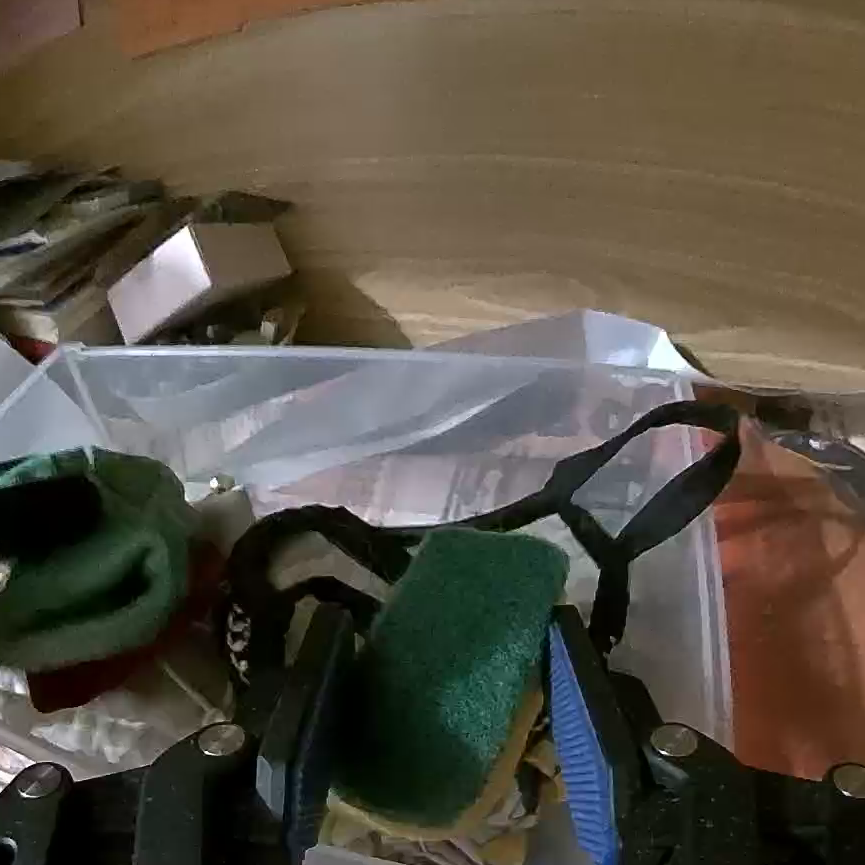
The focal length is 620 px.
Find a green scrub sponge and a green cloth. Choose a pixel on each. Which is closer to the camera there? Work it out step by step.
Green scrub sponge: at (444, 708), depth ~ 10.1 cm
Green cloth: at (105, 595), depth ~ 13.1 cm
Compare the depths: 10.1 < 13.1
Closer: green scrub sponge
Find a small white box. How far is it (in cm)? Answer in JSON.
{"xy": [199, 265], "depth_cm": 25.7}
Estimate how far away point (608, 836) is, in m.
0.066
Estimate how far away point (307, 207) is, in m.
0.298
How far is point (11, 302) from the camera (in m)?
0.254
